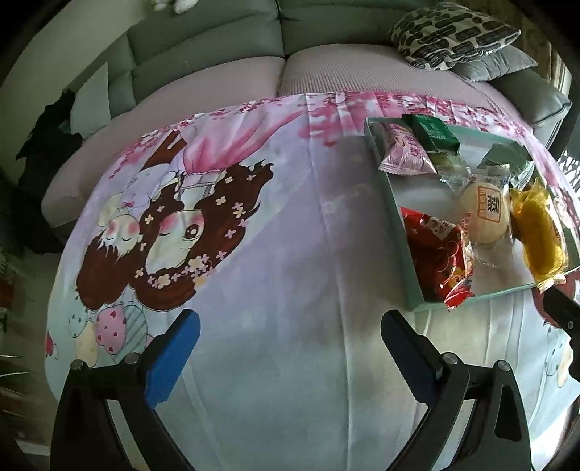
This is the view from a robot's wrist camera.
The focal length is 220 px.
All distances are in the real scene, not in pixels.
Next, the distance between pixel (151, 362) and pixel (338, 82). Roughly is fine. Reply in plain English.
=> I'd say 52 centimeters.
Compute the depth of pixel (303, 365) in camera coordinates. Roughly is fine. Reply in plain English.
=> It's 15 centimeters away.
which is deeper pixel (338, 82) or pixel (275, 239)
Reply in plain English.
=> Pixel (338, 82).
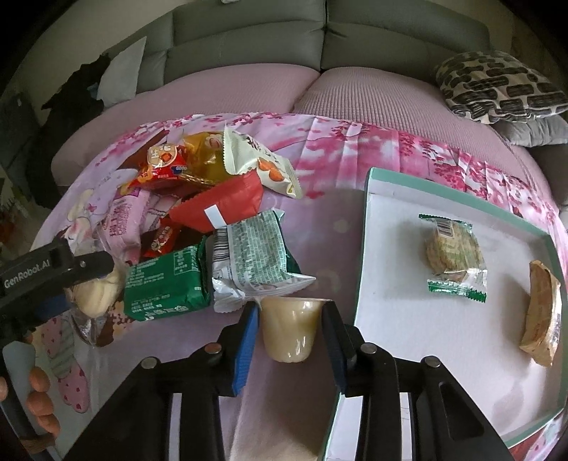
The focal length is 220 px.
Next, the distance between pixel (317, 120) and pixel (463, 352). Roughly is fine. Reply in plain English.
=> I'd say 33 centimeters.
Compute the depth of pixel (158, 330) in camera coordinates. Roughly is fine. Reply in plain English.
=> It's 14 centimeters away.
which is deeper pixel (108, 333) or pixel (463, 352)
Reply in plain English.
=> Pixel (108, 333).
